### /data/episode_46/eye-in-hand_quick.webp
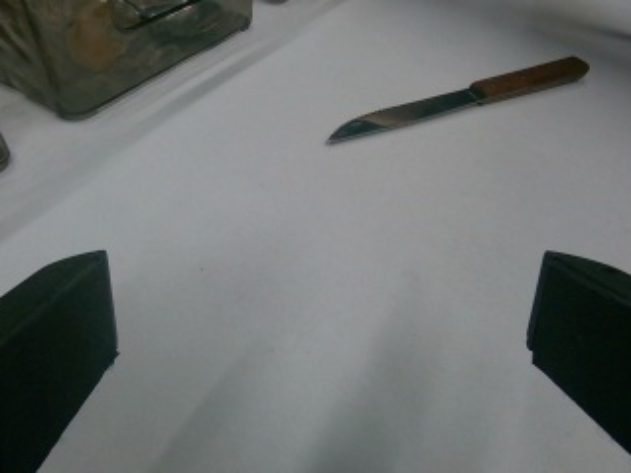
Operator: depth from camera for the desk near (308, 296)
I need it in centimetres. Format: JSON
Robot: {"answer_cm": 15.5}
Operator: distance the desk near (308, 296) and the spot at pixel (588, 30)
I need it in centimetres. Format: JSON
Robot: {"answer_cm": 36.4}
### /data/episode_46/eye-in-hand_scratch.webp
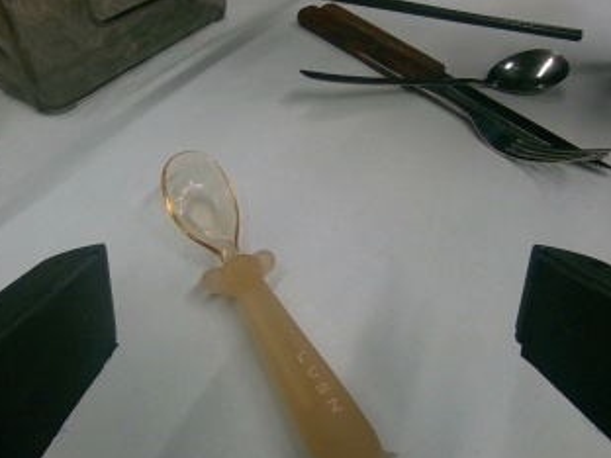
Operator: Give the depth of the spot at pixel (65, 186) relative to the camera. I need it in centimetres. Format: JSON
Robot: {"answer_cm": 17.0}
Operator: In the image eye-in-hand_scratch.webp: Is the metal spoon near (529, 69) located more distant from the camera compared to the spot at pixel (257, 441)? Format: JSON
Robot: {"answer": true}
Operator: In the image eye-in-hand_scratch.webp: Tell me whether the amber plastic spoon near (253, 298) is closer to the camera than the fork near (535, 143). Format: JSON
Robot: {"answer": true}
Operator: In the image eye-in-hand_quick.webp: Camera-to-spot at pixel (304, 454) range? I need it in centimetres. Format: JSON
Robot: {"answer_cm": 12.1}
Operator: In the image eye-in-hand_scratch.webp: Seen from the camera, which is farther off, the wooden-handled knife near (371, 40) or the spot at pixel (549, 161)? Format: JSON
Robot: {"answer": "wooden-handled knife near (371, 40)"}
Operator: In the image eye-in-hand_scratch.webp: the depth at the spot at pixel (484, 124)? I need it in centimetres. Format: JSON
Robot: {"answer_cm": 23.7}
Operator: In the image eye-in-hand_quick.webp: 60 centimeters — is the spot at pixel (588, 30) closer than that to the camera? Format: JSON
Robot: {"answer": true}
